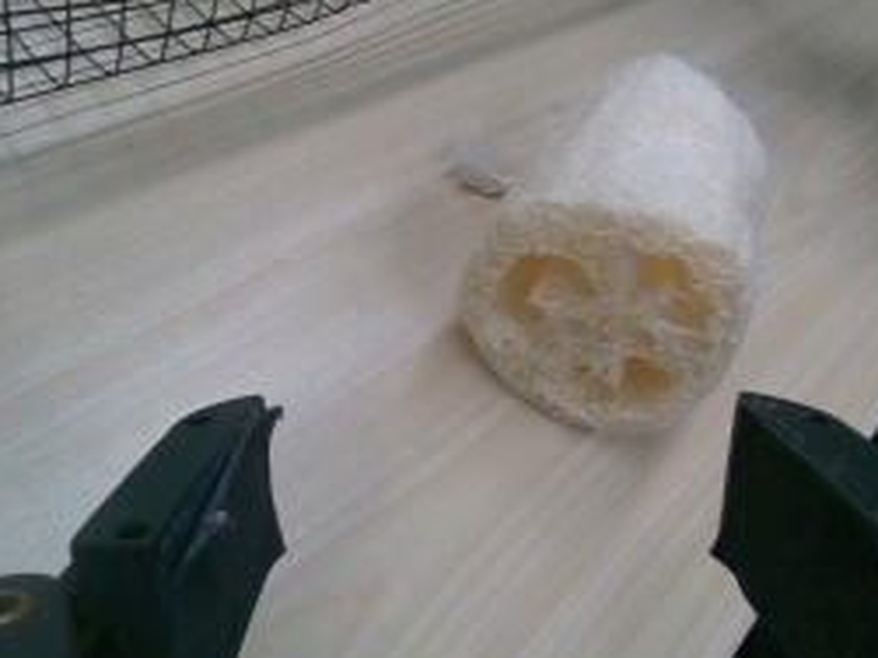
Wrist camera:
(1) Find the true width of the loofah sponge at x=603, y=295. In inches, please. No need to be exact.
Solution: 2 in, roughly.
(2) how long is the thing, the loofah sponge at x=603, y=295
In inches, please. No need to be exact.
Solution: Best guess, 4 in.
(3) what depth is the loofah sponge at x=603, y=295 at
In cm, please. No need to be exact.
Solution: It's about 16 cm away.
